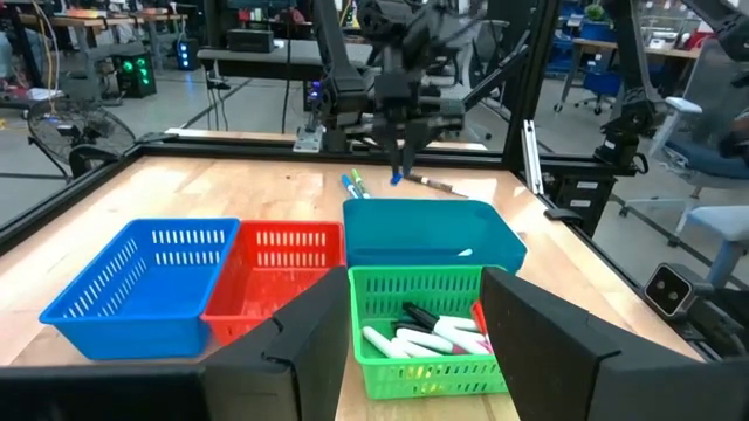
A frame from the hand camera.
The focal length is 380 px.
horizontal and vertical end effector correction for the green basket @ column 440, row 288:
Right 2 inches / down 5 inches.
forward distance from the jaw tips along the gripper's axis to the green basket:
9 inches.
